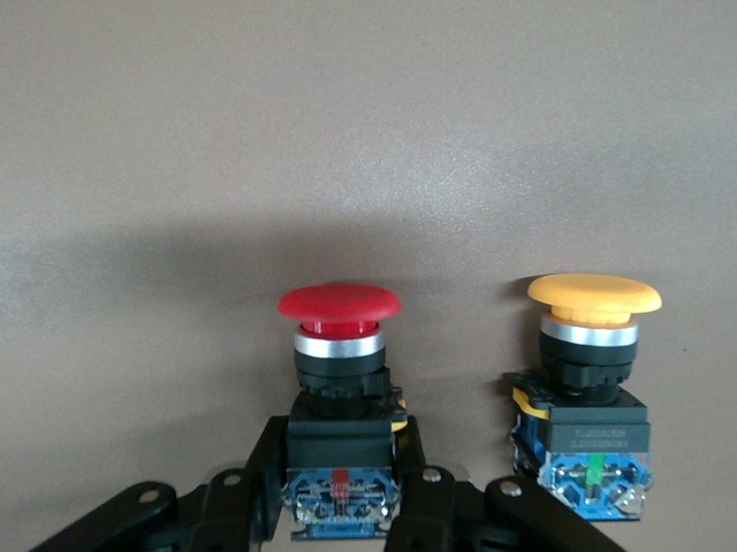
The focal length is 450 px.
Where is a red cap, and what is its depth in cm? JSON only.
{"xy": [334, 311], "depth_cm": 13.0}
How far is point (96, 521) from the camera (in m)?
0.10
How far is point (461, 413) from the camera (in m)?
0.17
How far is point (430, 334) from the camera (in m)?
0.16
